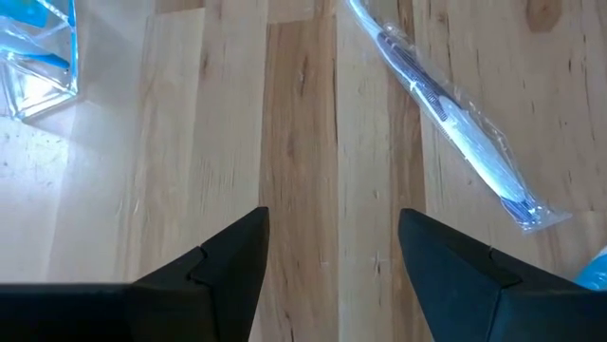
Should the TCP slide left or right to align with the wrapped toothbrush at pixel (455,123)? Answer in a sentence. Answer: To grasp the wrapped toothbrush at pixel (455,123), the jaws have to slide right.
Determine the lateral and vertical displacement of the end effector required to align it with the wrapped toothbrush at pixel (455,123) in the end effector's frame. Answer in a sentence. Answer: It's 6.3 centimetres right and 2.7 centimetres up in the gripper's frame.
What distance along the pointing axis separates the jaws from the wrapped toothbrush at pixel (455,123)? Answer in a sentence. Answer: Measured along the approach axis, the fingertips are short of the wrapped toothbrush at pixel (455,123) by 5.1 centimetres.
